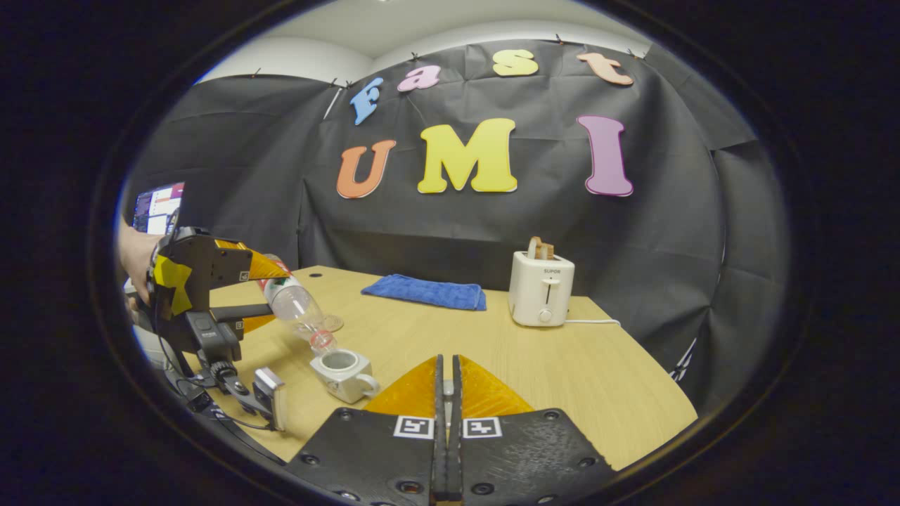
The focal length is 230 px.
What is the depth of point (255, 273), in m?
0.225
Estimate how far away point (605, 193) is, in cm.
52.1
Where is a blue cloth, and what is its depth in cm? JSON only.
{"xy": [454, 296], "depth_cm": 66.9}
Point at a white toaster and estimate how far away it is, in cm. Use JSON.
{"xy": [542, 276], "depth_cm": 44.8}
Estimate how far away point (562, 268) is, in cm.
43.4
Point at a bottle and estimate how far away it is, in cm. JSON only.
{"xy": [285, 297], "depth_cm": 23.9}
